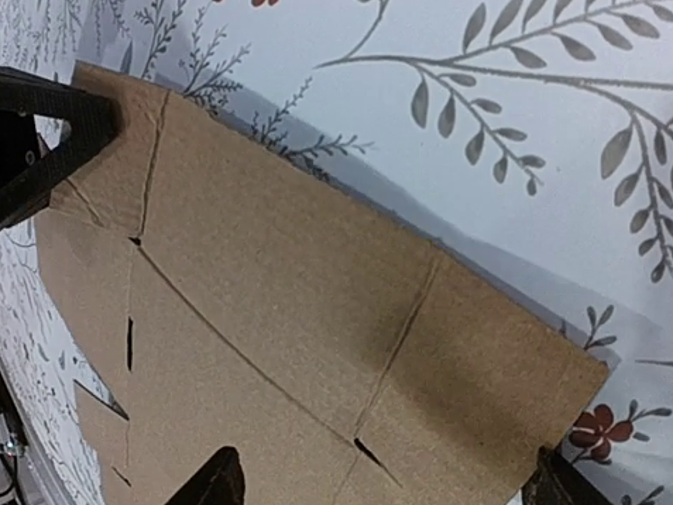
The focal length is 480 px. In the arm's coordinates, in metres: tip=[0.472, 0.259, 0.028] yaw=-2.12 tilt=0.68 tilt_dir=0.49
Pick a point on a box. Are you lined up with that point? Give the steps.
Box: pixel (257, 313)
Going straight down, the gripper lands at: (422, 438)
Gap right in the picture ≈ -0.054 m
Gap up in the picture ≈ 0.023 m
Picture right, in the arm's axes = (cos(yaw), sin(yaw)) = (cos(-2.12), sin(-2.12)) = (-0.522, -0.853)
Picture up, in the arm's axes = (-sin(yaw), cos(yaw)) = (0.853, -0.522)
Move = gap right × picture right + gap up × picture up = -0.054 × (-0.522, -0.853) + 0.023 × (0.853, -0.522) = (0.048, 0.034) m
Goal = tip + move = (0.472, 0.259) + (0.048, 0.034) = (0.520, 0.293) m
Length of the move = √(0.048² + 0.034²) = 0.059 m
Lined up (within 0.02 m)? 0.059 ≥ 0.02, so no
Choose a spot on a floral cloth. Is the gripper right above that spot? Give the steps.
Floral cloth: pixel (570, 78)
Going straight down, the gripper lands at: (422, 438)
Gap right in the picture ≈ 0.031 m
Gap up in the picture ≈ 0.080 m
Picture right, in the arm's axes = (cos(yaw), sin(yaw)) = (cos(-2.12), sin(-2.12)) = (-0.522, -0.853)
Picture up, in the arm's axes = (-sin(yaw), cos(yaw)) = (0.853, -0.522)
Move = gap right × picture right + gap up × picture up = 0.031 × (-0.522, -0.853) + 0.080 × (0.853, -0.522) = (0.052, -0.068) m
Goal = tip + move = (0.472, 0.259) + (0.052, -0.068) = (0.524, 0.191) m
Length of the move = √(0.052² + (-0.068)²) = 0.086 m
Lined up (within 0.02 m)? 0.086 ≥ 0.02, so no
